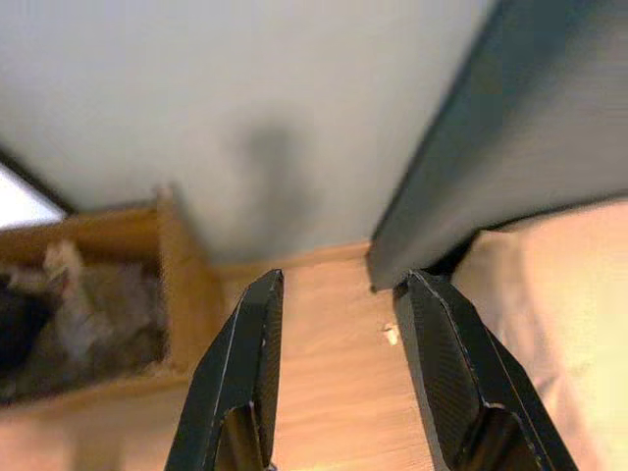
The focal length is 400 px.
Point [235, 402] and point [381, 227]: which one is nearer to the camera? Answer: point [235, 402]
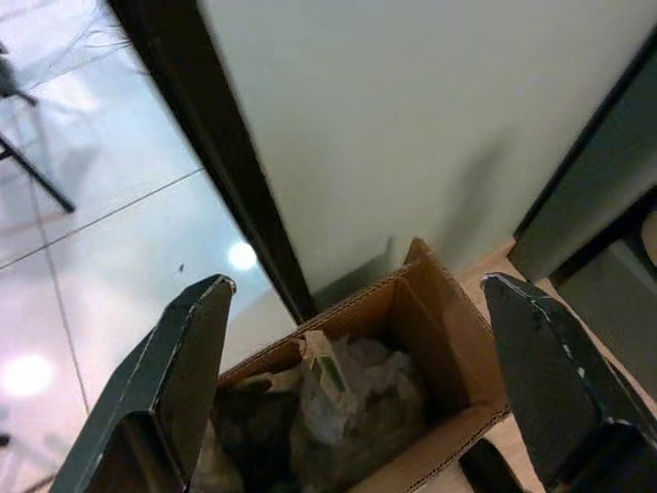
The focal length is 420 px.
Point [101, 441] and point [492, 265]: which one is nearer to the camera? Answer: point [101, 441]
